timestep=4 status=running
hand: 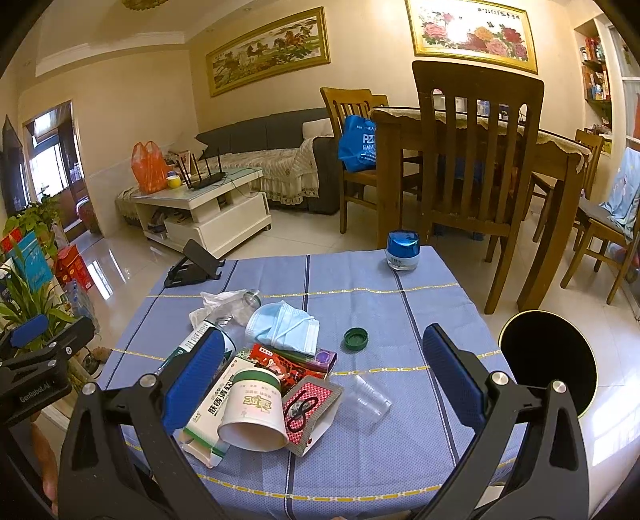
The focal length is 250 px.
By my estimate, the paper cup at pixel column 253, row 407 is 0.17 m from the camera.
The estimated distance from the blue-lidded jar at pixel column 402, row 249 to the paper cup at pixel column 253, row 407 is 0.35 m.
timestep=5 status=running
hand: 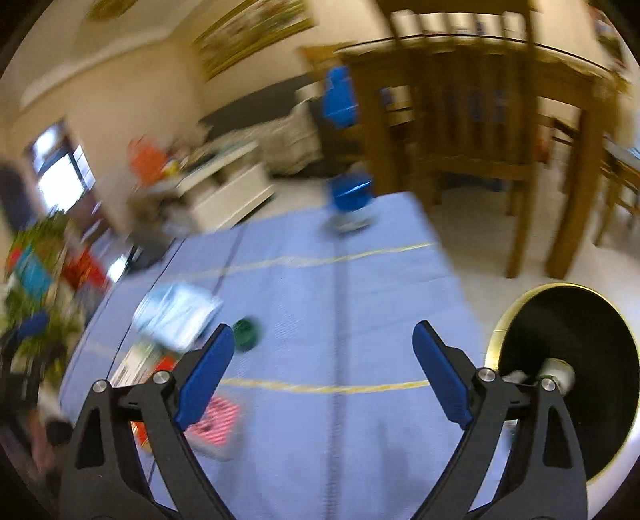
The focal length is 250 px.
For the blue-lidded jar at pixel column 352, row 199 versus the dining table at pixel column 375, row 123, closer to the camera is the blue-lidded jar.
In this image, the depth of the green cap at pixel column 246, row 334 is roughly 0.21 m.
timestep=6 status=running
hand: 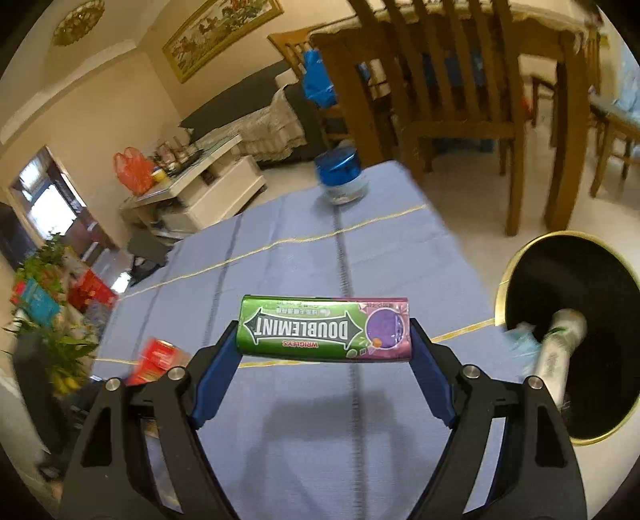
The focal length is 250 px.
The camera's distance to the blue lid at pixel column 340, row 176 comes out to 0.30 m.
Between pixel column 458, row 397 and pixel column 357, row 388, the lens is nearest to pixel column 458, row 397.
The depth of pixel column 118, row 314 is 0.38 m.
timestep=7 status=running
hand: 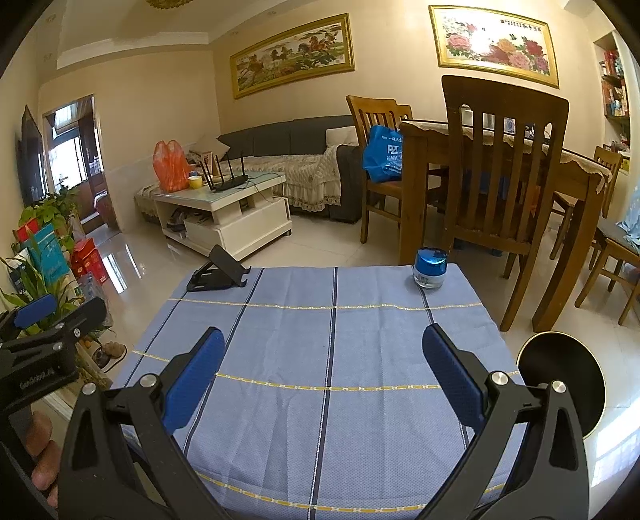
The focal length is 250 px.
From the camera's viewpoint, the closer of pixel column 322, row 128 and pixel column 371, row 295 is pixel column 371, row 295.
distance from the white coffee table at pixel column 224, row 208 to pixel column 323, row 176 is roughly 0.76 m
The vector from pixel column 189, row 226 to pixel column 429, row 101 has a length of 2.26 m.
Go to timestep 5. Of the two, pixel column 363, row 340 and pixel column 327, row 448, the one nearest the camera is pixel column 327, row 448.
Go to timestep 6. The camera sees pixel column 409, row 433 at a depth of 0.12 m.
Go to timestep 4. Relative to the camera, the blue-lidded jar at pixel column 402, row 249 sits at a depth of 0.43 m.
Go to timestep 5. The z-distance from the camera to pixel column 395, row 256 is 0.27 m.
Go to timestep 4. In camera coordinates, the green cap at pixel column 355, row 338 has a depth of 0.32 m.
